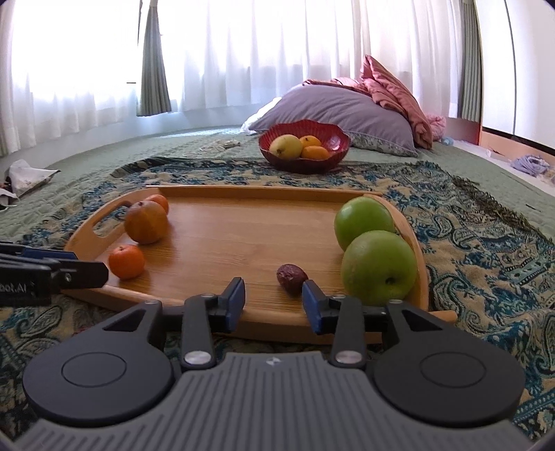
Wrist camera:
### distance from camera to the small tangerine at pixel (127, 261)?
around 200 millimetres

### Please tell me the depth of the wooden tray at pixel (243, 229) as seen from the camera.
around 296 millimetres

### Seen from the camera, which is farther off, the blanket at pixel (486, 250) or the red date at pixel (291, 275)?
the blanket

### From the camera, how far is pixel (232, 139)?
around 1064 millimetres

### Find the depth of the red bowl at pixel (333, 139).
around 602 millimetres

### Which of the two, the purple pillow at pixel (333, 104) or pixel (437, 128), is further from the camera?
pixel (437, 128)

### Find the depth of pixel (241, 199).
around 376 millimetres

